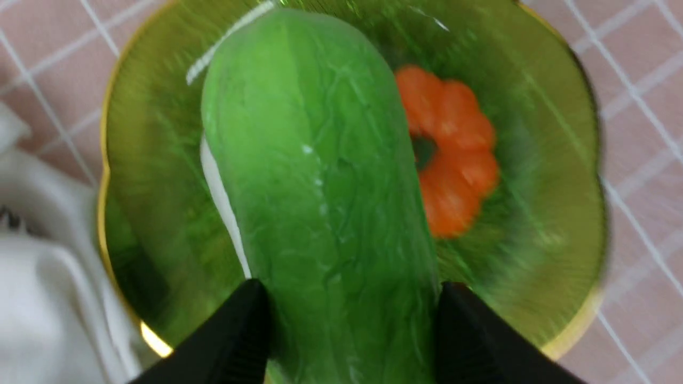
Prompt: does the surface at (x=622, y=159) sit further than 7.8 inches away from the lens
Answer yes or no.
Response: yes

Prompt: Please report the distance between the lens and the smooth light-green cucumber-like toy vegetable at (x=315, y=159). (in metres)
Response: 0.091 metres

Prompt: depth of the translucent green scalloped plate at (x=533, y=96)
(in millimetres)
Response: 258 millimetres

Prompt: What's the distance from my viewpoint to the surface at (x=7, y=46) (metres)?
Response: 0.258 metres

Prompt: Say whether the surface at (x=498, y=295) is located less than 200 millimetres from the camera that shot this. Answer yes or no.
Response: no

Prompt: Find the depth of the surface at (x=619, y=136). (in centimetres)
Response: 29.6 centimetres

